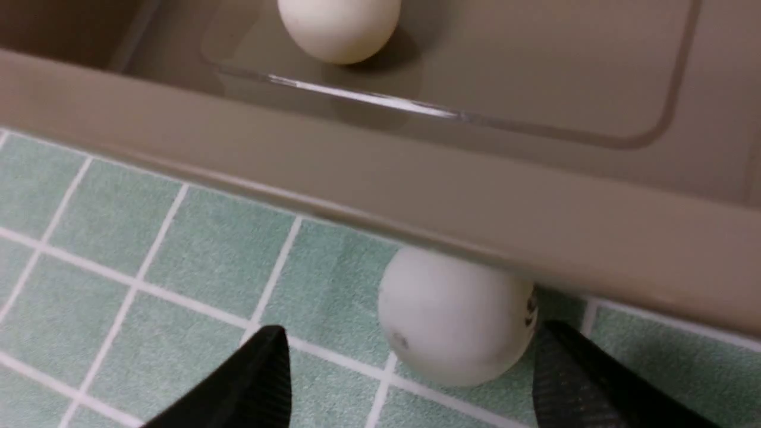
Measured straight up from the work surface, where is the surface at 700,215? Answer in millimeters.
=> 89 millimetres.
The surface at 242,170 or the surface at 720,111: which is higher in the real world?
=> The surface at 242,170.
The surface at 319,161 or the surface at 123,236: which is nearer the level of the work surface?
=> The surface at 123,236.
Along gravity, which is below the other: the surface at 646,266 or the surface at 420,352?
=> The surface at 420,352.
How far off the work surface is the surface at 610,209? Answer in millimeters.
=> 89 millimetres.
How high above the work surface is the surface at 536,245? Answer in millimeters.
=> 89 millimetres.
